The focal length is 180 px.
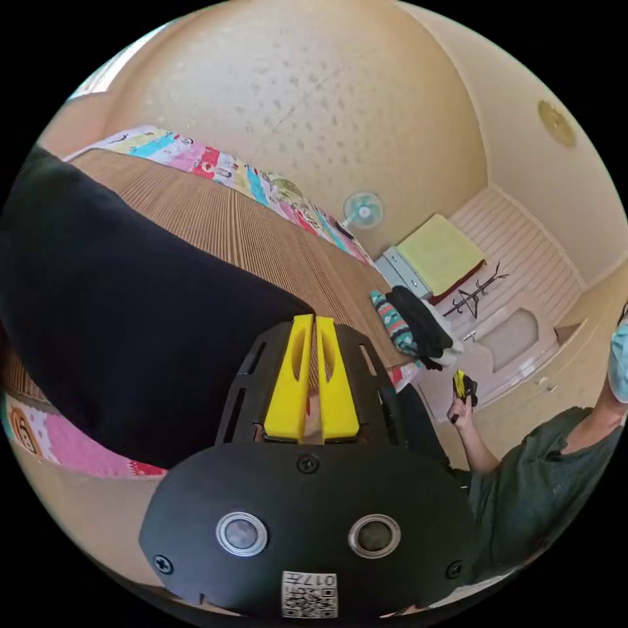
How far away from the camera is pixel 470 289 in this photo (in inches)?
73.00

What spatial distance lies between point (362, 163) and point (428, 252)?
141.4 cm

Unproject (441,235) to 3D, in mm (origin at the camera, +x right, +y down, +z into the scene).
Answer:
(1637, -1124, 1951)

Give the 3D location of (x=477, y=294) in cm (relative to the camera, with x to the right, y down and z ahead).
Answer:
(203.1, -33.4, 179.6)

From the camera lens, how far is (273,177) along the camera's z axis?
1102mm

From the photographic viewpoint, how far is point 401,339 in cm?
75.2

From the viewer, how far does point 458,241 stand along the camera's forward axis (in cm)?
180.4

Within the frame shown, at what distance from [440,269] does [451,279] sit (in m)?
0.18

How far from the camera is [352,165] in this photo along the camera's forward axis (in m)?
1.30

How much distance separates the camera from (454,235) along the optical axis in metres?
1.83

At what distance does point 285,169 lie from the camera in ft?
3.89

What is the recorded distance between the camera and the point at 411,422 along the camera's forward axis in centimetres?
52.9

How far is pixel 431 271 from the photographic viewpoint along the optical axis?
2.04 m

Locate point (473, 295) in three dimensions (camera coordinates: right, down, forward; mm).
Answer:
(1970, -323, 1802)
